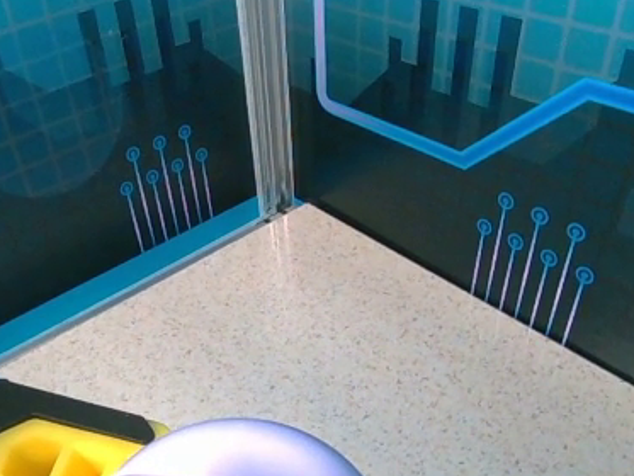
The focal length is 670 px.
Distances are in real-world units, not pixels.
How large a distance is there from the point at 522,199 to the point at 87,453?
58.9 cm

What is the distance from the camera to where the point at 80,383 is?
25.73 inches

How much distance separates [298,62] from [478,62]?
258 mm

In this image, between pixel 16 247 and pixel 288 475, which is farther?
pixel 16 247

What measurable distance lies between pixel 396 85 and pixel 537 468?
1.305 ft

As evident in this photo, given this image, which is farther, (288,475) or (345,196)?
(345,196)

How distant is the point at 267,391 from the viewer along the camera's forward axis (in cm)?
64.2

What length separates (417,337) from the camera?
699mm

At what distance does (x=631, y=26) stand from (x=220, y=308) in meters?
0.465

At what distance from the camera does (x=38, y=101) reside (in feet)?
2.213

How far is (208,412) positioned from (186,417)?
0.85 inches

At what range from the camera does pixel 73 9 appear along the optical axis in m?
0.664

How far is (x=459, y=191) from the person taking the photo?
28.12 inches

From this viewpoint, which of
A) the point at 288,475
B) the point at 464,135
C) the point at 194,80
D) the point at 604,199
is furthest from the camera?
the point at 194,80

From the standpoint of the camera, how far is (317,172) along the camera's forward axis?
88.6cm

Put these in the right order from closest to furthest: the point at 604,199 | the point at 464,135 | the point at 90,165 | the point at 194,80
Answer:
the point at 604,199 → the point at 464,135 → the point at 90,165 → the point at 194,80

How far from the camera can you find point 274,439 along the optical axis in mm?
105

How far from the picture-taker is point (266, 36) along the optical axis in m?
0.816

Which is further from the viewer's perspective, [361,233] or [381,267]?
[361,233]

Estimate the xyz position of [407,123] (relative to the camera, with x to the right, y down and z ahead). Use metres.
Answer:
(0.094, -0.121, 0.733)

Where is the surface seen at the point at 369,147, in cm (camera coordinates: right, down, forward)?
(5.9, -10.4, 79.1)

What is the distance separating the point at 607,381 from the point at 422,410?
0.584ft

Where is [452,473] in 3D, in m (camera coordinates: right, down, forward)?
(0.115, 0.199, 0.566)
